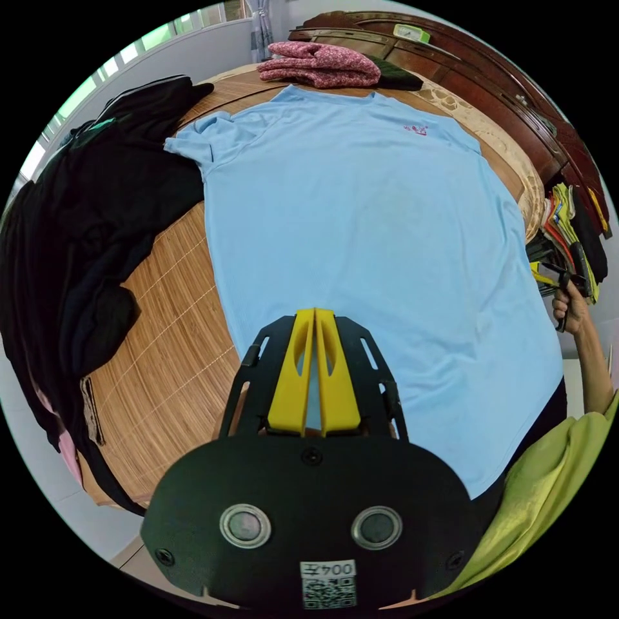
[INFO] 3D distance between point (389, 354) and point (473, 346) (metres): 0.12
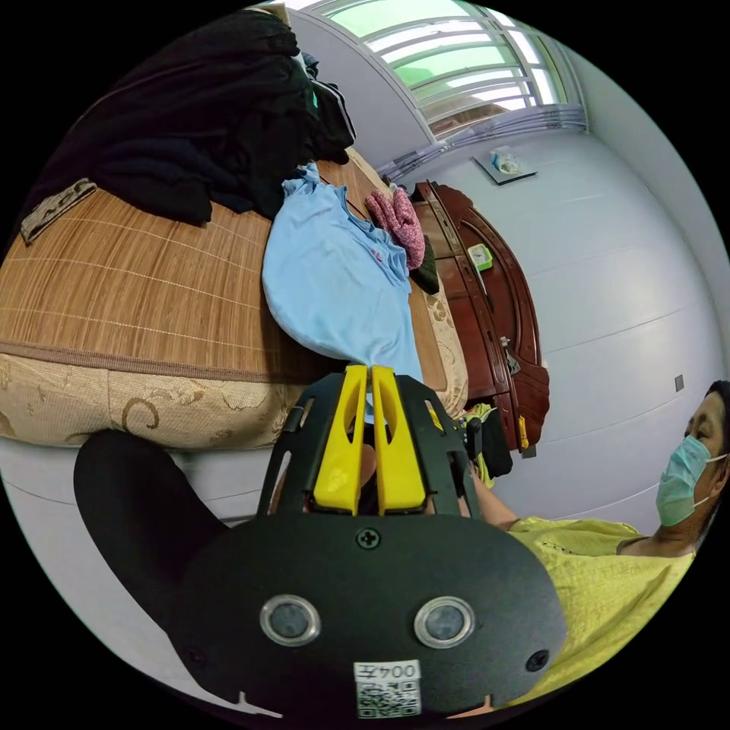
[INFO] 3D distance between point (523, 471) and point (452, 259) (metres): 1.52
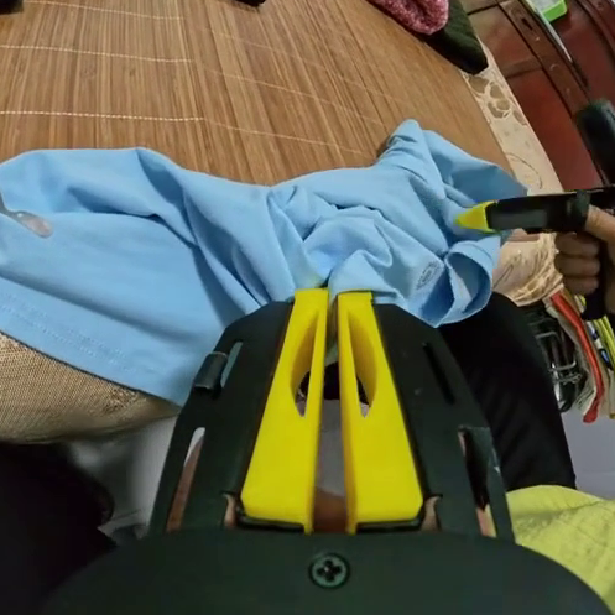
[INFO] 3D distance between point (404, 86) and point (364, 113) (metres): 0.20
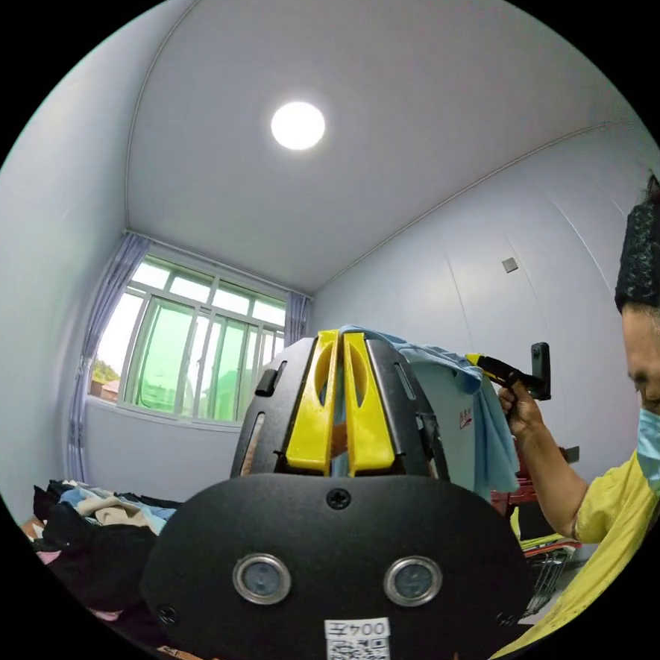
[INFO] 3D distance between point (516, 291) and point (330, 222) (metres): 2.04
